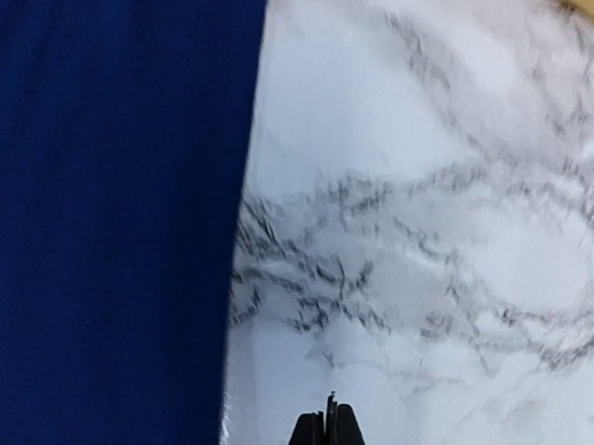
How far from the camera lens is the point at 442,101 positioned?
0.505ft

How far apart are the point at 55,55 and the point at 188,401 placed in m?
0.153

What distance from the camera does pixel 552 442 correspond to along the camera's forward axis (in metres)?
0.162

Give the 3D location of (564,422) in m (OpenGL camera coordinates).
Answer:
(0.147, -0.110, -0.163)

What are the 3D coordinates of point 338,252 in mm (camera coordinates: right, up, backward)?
(16, -12, -149)

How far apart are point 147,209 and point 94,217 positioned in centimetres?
2.2

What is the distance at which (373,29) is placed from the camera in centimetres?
15.1

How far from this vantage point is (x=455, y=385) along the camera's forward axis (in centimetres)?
15.5

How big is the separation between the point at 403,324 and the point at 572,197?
0.354ft

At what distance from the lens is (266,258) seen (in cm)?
14.6

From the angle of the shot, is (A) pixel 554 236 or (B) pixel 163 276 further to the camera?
(A) pixel 554 236

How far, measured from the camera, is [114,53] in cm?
13.9

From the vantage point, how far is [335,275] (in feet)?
0.488

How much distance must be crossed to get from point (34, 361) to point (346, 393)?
13.1 centimetres

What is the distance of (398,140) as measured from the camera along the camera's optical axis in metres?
0.152

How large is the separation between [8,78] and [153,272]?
0.109 metres

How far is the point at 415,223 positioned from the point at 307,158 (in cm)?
5.0

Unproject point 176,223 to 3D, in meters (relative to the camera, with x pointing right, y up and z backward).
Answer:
(-0.045, 0.000, -0.141)

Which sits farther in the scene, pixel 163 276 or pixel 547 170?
pixel 547 170

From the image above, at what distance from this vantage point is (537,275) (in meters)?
0.159
